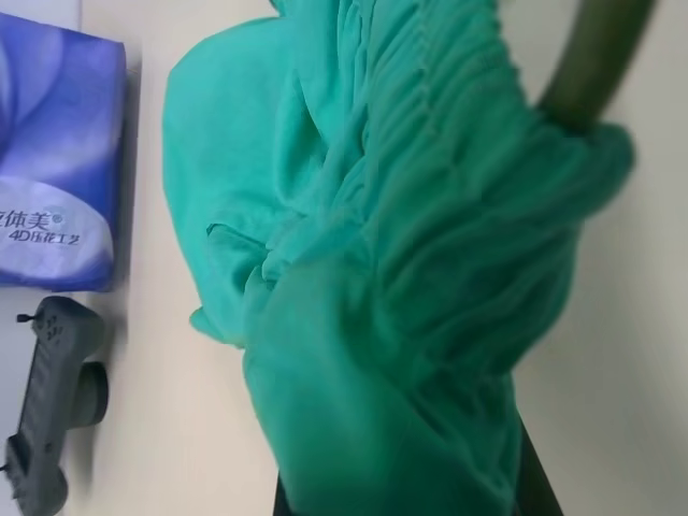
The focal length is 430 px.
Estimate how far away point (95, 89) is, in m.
0.385
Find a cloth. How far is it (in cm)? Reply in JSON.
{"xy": [378, 209], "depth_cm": 9.3}
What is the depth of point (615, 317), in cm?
12.6
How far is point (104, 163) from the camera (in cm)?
38.6
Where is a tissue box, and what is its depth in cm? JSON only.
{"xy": [62, 77], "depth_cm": 37.6}
